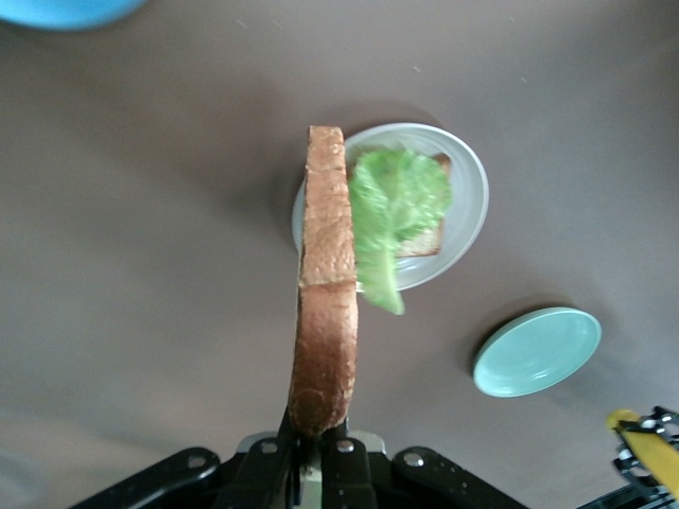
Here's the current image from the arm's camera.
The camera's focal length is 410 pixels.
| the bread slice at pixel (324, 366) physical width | 0.018 m |
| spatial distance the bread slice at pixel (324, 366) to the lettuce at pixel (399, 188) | 0.283 m |
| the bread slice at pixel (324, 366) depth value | 0.118 m |
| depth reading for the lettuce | 0.378 m |
